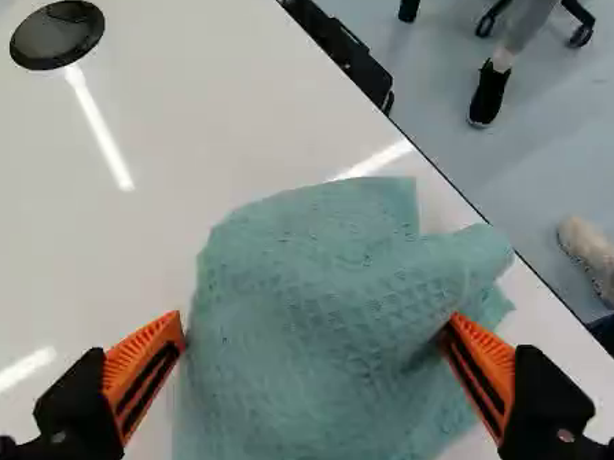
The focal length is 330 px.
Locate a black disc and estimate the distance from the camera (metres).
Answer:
(58, 35), 0.309 metres

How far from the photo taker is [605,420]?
0.600 feet

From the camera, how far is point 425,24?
4.616ft

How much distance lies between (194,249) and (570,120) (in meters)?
1.497

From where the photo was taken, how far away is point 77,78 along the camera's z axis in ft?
0.950

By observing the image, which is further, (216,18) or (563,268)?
(563,268)

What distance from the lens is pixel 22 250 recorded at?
0.231 metres

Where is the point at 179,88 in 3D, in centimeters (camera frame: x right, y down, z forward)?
(-10.8, -12.0, 28.4)

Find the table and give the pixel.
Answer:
[36,234]

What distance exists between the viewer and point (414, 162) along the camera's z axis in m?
0.252

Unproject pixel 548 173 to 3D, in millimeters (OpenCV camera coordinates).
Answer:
(831, -193, 1130)

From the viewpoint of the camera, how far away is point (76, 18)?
1.037ft

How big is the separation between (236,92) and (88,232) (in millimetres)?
160

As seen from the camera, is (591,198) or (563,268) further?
(591,198)

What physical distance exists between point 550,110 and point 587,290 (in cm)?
68.1

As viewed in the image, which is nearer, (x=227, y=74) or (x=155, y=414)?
(x=155, y=414)

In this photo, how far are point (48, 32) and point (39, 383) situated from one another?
0.312 metres

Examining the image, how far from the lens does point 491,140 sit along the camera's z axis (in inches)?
46.64

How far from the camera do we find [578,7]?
1.324 meters
